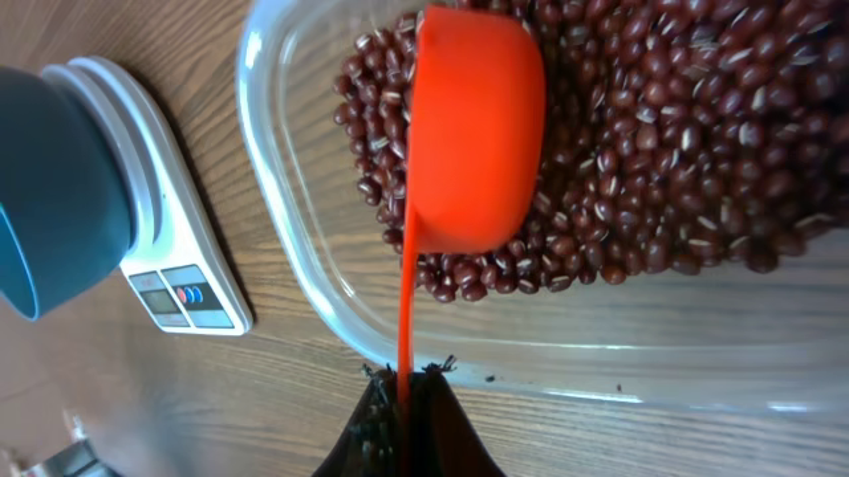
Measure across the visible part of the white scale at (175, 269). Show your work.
Actual span: about 21.3 cm
Edge pixels: (84, 57), (204, 333)
Apparent span = sqrt((204 - 84)^2 + (333 - 57)^2) = 301 px
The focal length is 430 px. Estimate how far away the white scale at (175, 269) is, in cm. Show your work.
Depth = focal length * actual span / apparent span = 430 * 21.3 / 301 = 30.4 cm
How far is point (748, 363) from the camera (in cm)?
14.3
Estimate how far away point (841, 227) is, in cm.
9.4
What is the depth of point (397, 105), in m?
0.131
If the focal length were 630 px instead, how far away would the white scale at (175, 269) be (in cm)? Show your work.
Depth = focal length * actual span / apparent span = 630 * 21.3 / 301 = 44.6 cm
